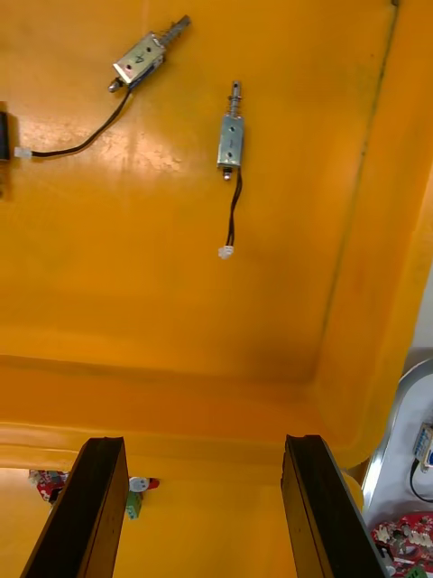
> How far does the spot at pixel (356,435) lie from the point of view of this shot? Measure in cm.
21.0 centimeters.
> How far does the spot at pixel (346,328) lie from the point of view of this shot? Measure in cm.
23.4 centimeters.
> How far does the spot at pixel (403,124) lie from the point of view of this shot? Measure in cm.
19.9 centimeters.
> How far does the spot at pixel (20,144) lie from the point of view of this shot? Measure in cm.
21.9 centimeters.
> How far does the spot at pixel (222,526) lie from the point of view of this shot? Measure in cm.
29.7 centimeters.
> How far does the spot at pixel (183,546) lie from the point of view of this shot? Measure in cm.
29.8 centimeters.
